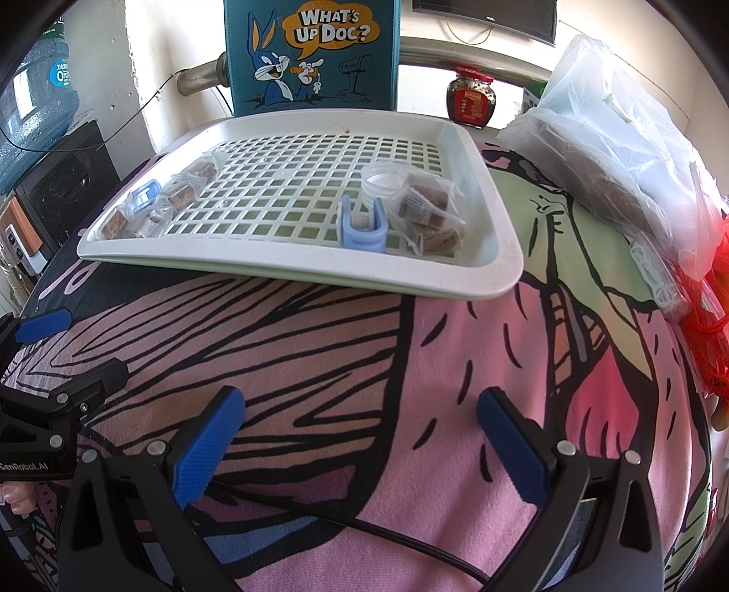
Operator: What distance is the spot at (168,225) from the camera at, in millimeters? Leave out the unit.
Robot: 166
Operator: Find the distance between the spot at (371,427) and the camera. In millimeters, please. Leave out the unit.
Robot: 105
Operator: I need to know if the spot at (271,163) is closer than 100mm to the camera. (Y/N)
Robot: N
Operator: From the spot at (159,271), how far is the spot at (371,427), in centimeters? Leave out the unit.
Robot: 17.2
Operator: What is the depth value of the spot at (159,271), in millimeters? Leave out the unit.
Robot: 159
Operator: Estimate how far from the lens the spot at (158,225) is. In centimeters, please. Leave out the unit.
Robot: 15.7
